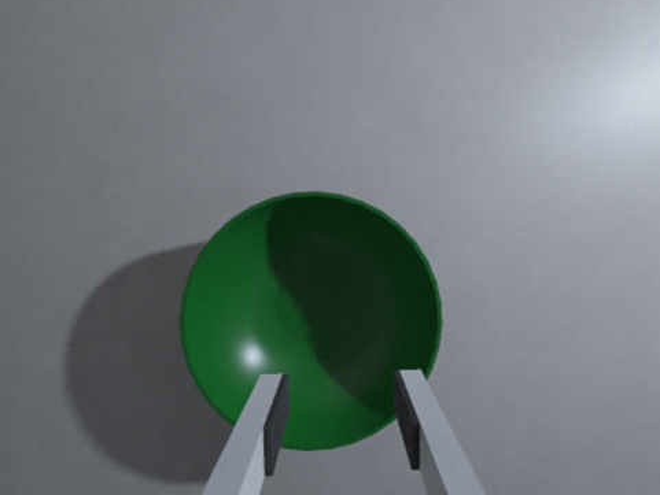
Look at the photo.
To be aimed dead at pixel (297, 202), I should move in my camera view up.
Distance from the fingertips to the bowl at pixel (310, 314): 16.3 cm.
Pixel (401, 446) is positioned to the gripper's right.
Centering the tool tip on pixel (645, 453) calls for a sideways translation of 27.9 cm right.
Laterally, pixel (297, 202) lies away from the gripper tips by 3.0 cm left.
